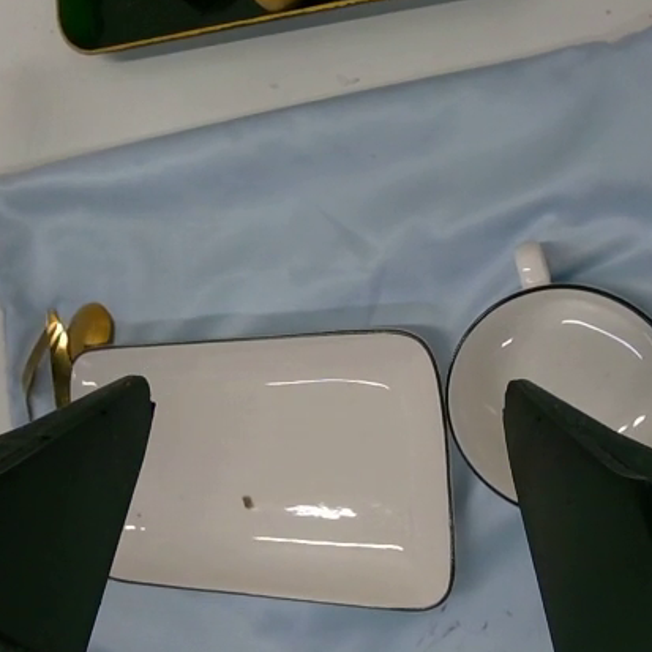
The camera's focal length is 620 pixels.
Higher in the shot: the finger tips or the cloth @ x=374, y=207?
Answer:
the cloth @ x=374, y=207
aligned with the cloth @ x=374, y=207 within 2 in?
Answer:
no
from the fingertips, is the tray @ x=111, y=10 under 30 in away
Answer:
yes
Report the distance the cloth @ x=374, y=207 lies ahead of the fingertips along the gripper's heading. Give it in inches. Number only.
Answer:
7.5
